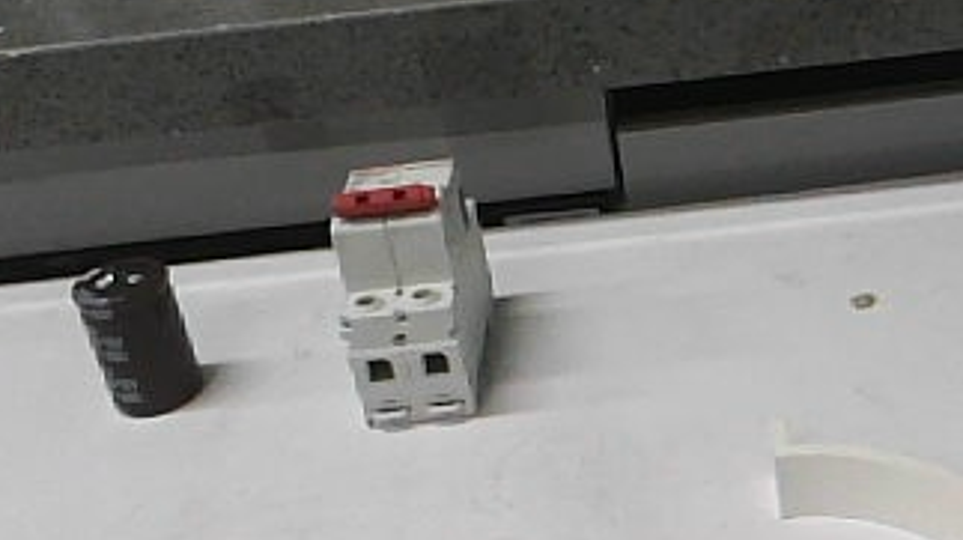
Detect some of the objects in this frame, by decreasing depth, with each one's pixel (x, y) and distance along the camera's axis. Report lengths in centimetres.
1. black cylinder: [129, 308]; 47.7 cm
2. white block with red top: [406, 246]; 45.7 cm

